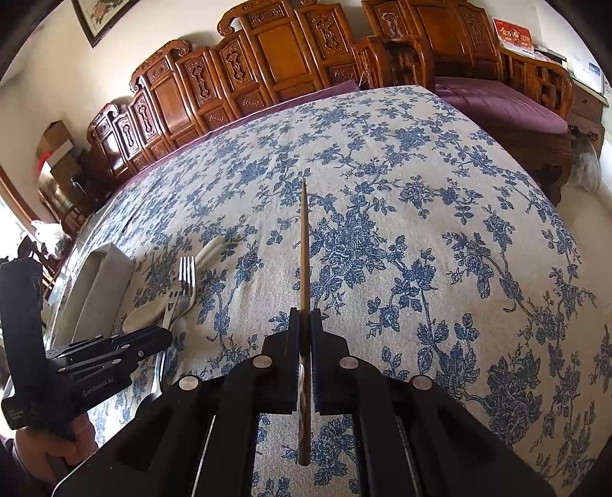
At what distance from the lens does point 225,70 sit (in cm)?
87.8

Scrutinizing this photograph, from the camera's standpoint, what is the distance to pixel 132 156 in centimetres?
123.3

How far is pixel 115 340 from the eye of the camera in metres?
0.149

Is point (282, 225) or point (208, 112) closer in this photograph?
point (282, 225)

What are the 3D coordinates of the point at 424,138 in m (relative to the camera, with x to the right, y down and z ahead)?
(0.158, -0.157, 0.252)

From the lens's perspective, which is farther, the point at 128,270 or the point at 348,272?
the point at 128,270

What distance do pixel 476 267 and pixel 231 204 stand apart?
276 mm

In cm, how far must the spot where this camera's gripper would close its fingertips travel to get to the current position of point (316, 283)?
5.4

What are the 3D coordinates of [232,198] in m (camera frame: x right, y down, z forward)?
(-0.097, -0.080, 0.299)

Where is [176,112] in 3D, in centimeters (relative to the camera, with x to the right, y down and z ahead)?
(-75.3, -85.4, 103.6)

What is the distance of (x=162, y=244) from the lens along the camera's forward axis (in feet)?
0.973

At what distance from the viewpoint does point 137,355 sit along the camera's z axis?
0.446 feet

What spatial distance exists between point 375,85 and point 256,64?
663 millimetres

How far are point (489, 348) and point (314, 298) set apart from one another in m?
0.130

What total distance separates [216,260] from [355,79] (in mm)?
1101

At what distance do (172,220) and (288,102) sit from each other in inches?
35.06

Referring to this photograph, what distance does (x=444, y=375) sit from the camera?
0.358 ft

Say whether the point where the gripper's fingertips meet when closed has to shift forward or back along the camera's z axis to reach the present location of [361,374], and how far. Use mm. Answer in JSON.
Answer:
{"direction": "back", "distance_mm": 57}

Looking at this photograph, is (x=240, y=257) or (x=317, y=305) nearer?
(x=317, y=305)

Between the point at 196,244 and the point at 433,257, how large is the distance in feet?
0.826

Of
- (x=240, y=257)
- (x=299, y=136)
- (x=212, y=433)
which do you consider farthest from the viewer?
(x=299, y=136)

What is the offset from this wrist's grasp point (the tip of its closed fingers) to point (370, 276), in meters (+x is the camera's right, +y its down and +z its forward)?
(0.047, -0.023, 0.038)

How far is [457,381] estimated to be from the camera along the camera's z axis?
0.104 metres

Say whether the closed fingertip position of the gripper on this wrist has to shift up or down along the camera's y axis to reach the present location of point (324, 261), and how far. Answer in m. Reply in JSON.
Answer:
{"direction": "up", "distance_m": 0.034}

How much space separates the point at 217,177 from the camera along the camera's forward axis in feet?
1.187

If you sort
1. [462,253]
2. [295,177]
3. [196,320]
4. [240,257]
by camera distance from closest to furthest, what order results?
[462,253] < [196,320] < [240,257] < [295,177]

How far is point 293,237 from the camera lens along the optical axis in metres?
0.216
